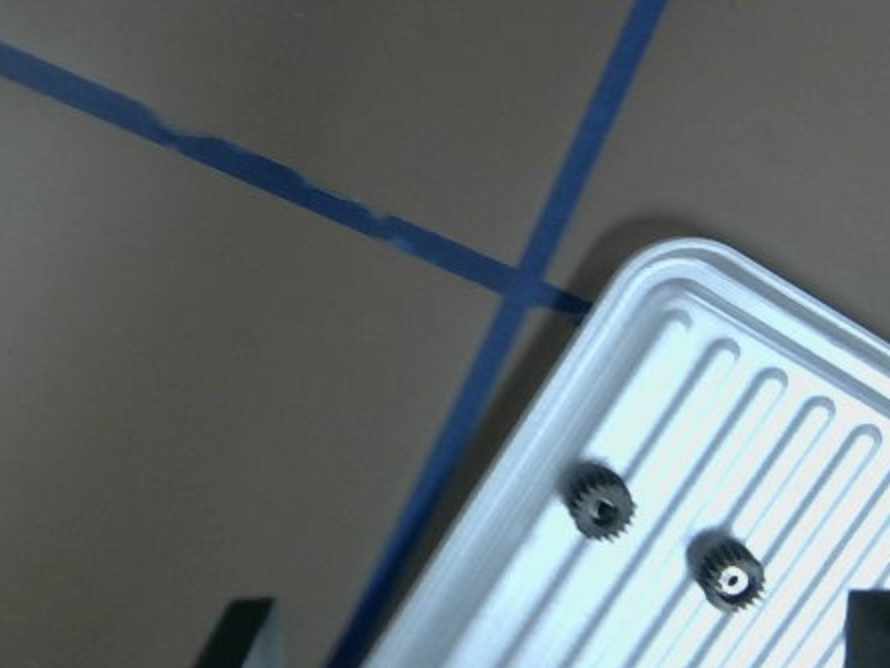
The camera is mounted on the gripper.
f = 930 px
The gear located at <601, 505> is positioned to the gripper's right.
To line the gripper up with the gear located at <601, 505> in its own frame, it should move 2.6cm right and 3.6cm down.
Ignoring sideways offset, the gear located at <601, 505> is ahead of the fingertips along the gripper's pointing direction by 15.5cm.
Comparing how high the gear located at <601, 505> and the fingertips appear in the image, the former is higher.
